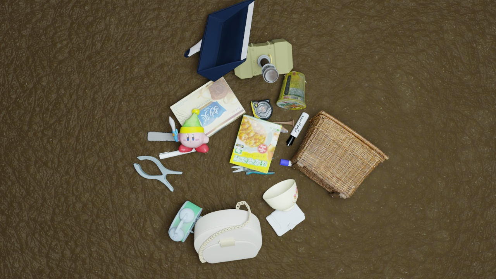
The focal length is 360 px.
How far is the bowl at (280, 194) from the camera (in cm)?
116.4
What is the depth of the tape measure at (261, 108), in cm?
120.5
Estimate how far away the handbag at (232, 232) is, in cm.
113.2
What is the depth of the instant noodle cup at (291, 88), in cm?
118.4
